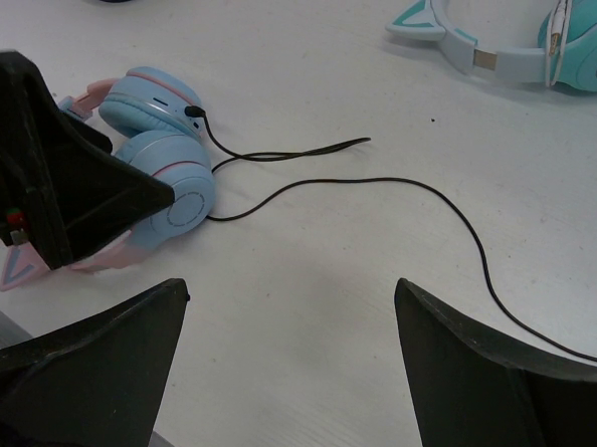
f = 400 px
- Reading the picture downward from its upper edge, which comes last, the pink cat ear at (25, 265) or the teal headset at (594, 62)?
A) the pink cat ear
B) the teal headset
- A) the pink cat ear
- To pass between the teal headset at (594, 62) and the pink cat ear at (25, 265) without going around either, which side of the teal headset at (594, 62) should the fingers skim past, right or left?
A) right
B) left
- B) left
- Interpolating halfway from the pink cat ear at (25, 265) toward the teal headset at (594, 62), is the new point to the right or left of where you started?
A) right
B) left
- A) right
